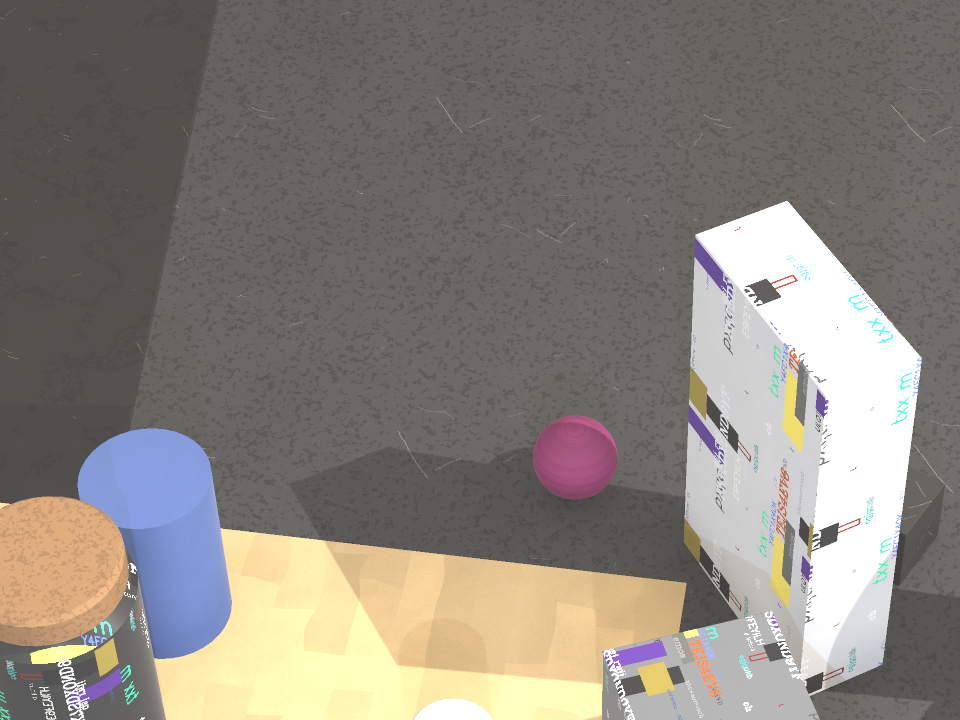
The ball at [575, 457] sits 113.1 centimeters from the camera.
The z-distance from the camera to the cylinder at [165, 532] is 104.7 centimeters.
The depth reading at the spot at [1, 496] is 224.1 centimeters.
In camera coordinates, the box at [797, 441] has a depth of 98.4 centimeters.
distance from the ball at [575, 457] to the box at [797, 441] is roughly 16.6 centimeters
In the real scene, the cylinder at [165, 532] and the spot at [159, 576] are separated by 2.6 centimeters, point to point.
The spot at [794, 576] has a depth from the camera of 103.3 centimeters.
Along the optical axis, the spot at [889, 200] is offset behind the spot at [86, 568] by 32.4 centimeters.
